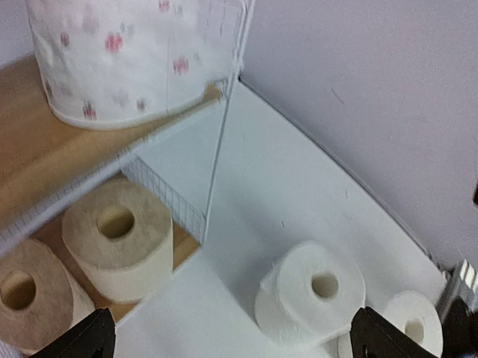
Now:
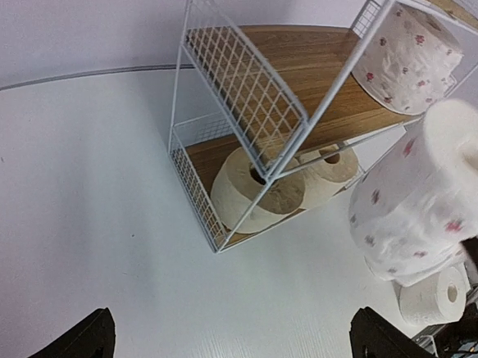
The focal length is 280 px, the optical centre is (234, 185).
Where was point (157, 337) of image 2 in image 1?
out of view
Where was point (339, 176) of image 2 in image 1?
[132, 254]
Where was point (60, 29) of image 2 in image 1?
out of view
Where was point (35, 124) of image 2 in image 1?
out of view
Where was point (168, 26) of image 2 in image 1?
out of view
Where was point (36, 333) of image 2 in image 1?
out of view
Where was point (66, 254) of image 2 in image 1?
out of view
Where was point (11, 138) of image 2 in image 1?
out of view
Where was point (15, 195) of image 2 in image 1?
out of view
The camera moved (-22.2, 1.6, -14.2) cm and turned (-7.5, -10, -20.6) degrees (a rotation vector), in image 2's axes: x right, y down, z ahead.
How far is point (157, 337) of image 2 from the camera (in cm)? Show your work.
Match in image 1: out of view, so can't triangulate
Depth by eye ≈ 35.1 cm
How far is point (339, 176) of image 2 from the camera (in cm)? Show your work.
Match in image 1: (132, 254)
Lens distortion: too large to triangulate
Depth by eye ≈ 40.5 cm
